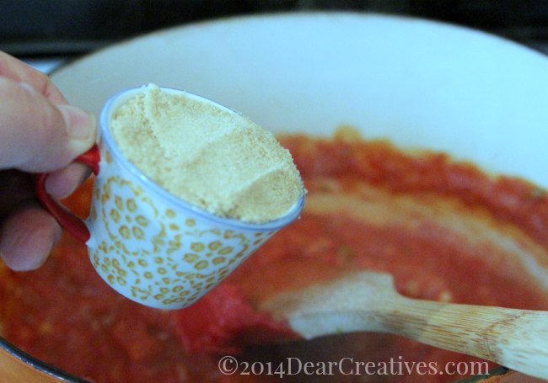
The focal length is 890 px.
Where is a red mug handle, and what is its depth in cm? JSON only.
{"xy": [59, 208], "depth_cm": 31.2}
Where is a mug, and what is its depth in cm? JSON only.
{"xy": [155, 229], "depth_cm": 28.3}
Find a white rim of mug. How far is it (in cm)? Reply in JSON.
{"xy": [170, 195], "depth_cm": 27.0}
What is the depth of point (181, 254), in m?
0.29
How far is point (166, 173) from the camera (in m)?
0.28
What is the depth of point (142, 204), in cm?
27.9
